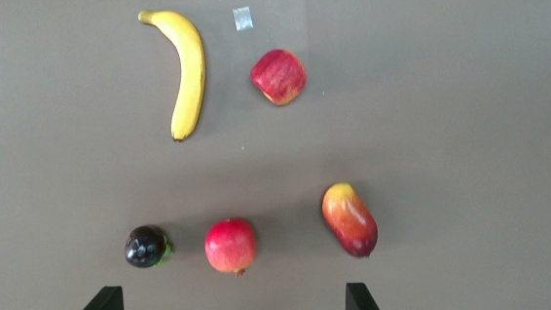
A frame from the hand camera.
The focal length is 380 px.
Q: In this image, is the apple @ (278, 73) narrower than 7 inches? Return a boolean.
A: True
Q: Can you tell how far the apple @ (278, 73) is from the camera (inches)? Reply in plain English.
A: I'd estimate 19.9 inches.
